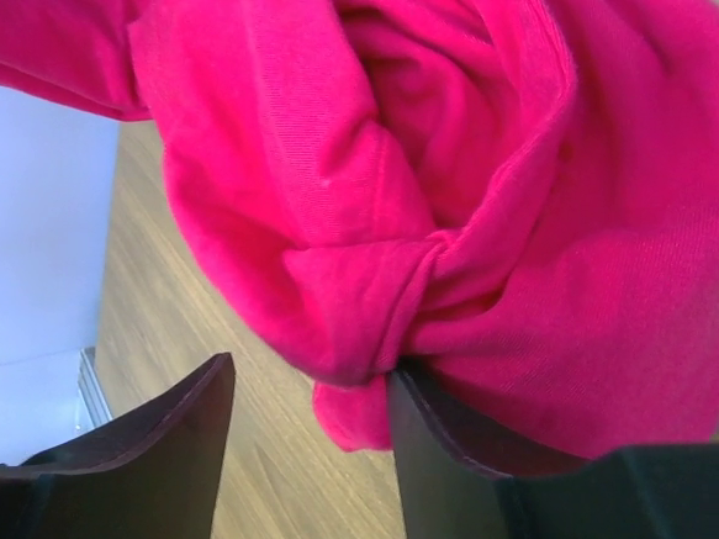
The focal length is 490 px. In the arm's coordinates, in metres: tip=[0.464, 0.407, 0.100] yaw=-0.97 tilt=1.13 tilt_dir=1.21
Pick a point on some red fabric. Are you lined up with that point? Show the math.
Red fabric: at (470, 185)
Where the gripper would land if it went straight down: (456, 340)
Gap right in the image: about 0.039 m
Gap up in the image: about 0.051 m
Image right, in the arm's axes = (cos(yaw), sin(yaw)) = (cos(-0.97), sin(-0.97)) = (0.565, -0.825)
Image up, in the arm's axes = (-sin(yaw), cos(yaw)) = (0.825, 0.565)
Move = gap right * image right + gap up * image up = 0.039 * (0.565, -0.825) + 0.051 * (0.825, 0.565) = (0.064, -0.003) m
Goal = tip + move = (0.464, 0.407) + (0.064, -0.003) = (0.528, 0.404) m
Length of the move = sqrt(0.064^2 + (-0.003)^2) = 0.064 m
Lined up (within 0.02 m)? 0.064 >= 0.02, so no
